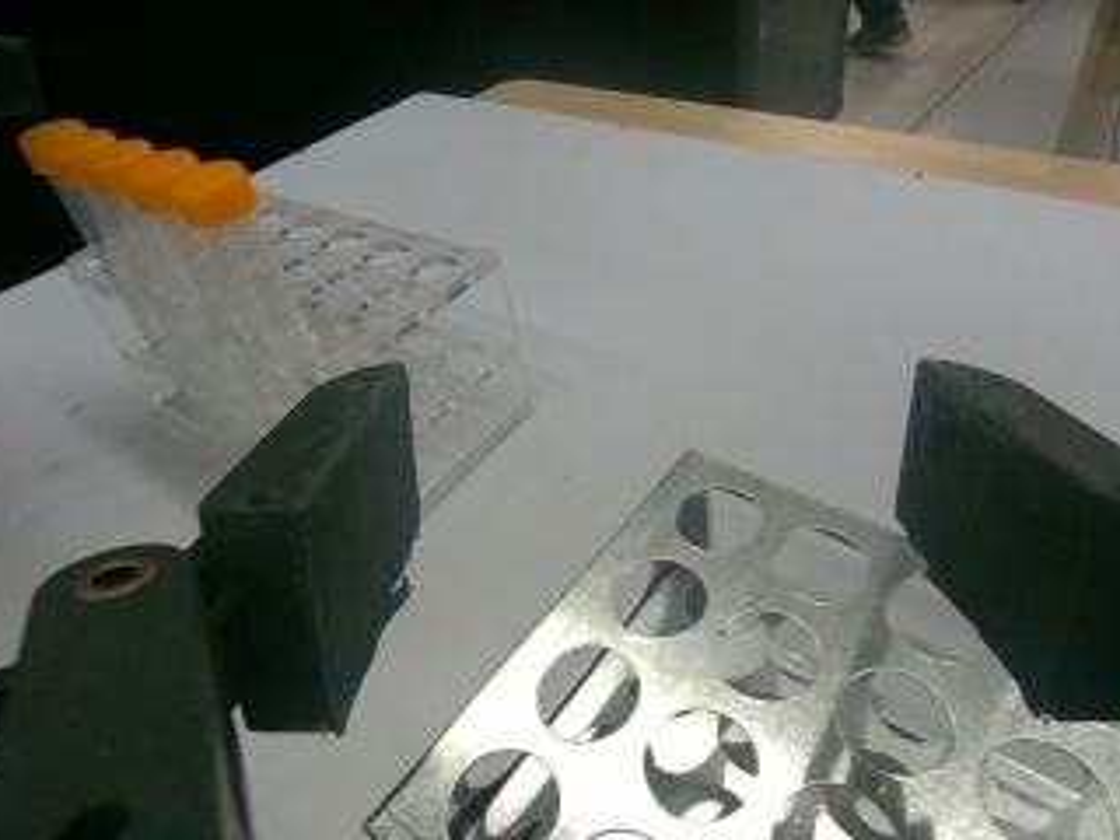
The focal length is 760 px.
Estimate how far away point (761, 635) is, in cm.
14.1
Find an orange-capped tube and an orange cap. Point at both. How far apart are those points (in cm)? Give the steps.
Orange-capped tube: pixel (40, 134), depth ≈ 25.5 cm
Orange cap: pixel (215, 201), depth ≈ 20.6 cm
Offset across the image ≈ 9.3 cm
Depth offset = 25.5 - 20.6 = 4.9 cm
Total distance = √(offset across the image² + depth offset²) = √(9.3² + 4.9²) = 10.5 cm
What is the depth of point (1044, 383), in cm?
28.9
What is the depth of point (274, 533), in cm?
6.8
